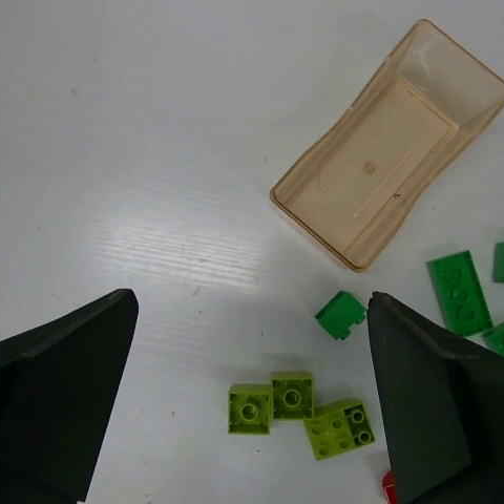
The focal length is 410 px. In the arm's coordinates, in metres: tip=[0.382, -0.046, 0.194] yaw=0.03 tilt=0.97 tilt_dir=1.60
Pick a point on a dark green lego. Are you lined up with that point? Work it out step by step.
Dark green lego: pixel (343, 312)
Where the gripper would land, going straight down: (254, 296)
Offset right in the image ≈ 0.066 m
Offset up in the image ≈ -0.011 m
Image right, in the arm's axes = (cos(yaw), sin(yaw)) = (cos(0.03), sin(0.03)) = (1.000, 0.030)
Image up, in the arm's axes = (-sin(yaw), cos(yaw)) = (-0.030, 1.000)
Move = offset right × image right + offset up × image up = 0.066 × (1.000, 0.030) + (-0.011) × (-0.030, 1.000) = (0.066, -0.009) m
New position = tip + move = (0.382, -0.046) + (0.066, -0.009) = (0.448, -0.055) m
Length of the move = √(0.066² + (-0.009)²) = 0.067 m
Lined up (within 0.02 m)? 0.067 ≥ 0.02, so no
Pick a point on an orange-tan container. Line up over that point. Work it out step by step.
Orange-tan container: pixel (433, 97)
Where the gripper would land, going straight down: (254, 296)
Offset right in the image ≈ 0.144 m
Offset up in the image ≈ 0.160 m
Image right, in the arm's axes = (cos(yaw), sin(yaw)) = (cos(0.03), sin(0.03)) = (1.000, 0.030)
Image up, in the arm's axes = (-sin(yaw), cos(yaw)) = (-0.030, 1.000)
Move = offset right × image right + offset up × image up = 0.144 × (1.000, 0.030) + 0.160 × (-0.030, 1.000) = (0.139, 0.164) m
New position = tip + move = (0.382, -0.046) + (0.139, 0.164) = (0.521, 0.118) m
Length of the move = √(0.139² + 0.164²) = 0.215 m
Lined up before the move (within 0.02 m)? 0.215 ≥ 0.02, so no
